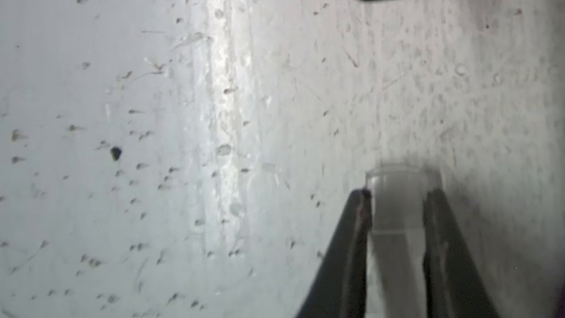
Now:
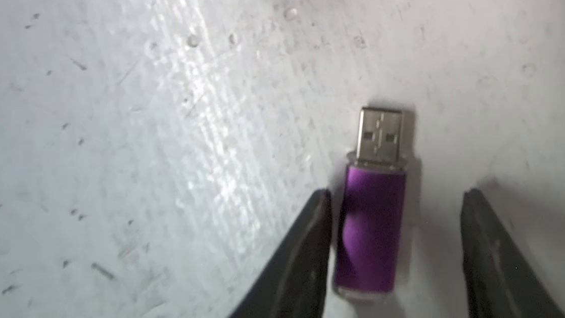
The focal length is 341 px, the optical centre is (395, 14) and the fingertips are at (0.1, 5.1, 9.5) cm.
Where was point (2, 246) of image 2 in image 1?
[240, 208]
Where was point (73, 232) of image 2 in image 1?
[307, 216]
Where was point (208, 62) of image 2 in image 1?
[470, 93]
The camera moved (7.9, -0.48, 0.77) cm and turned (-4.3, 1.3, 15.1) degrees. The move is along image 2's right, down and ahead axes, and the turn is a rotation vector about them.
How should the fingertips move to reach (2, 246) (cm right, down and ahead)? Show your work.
Match in image 1: (240, 208)
Lens distortion: small
Corrected for the turn = (240, 208) rotated by (4.3, -1.3, -15.1) degrees = (288, 210)
Parallax in x = 288 - 2 = 286 px
Pixels from centre = 288 - 395 = -107 px
Depth = (focal length * move right - pixels from centre * move ahead) / parallax = (341 * 7.9 - (-107) * 0.77) / 286 = (2693.9 - (-82.39)) / 286 = 2776.29 / 286 = 9.7 cm
Right of the camera ~ -11.2 cm
Down from the camera ~ 6.2 cm
Offset = (right, down, depth) - fingertips = (-11.2, 6.2, 9.7) - (0.1, 5.1, 9.5) = (-11.3, 1.1, 0.2) cm
Is that point where the fingertips would close? no
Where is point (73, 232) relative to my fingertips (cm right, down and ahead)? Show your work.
Match in image 1: (307, 216)
Lens distortion: small
Corrected for the turn = (307, 216) rotated by (4.3, -1.3, -15.1) degrees = (353, 200)
Parallax in x = 353 - 73 = 280 px
Pixels from centre = 353 - 395 = -42 px
Depth = (focal length * move right - pixels from centre * move ahead) / parallax = (341 * 7.9 - (-42) * 0.77) / 280 = (2693.9 - (-32.34)) / 280 = 2726.24 / 280 = 9.7 cm
Right of the camera ~ -9.2 cm
Down from the camera ~ 5.8 cm
Offset = (right, down, depth) - fingertips = (-9.2, 5.8, 9.7) - (0.1, 5.1, 9.5) = (-9.3, 0.7, 0.2) cm
Is that point where the fingertips would close? no
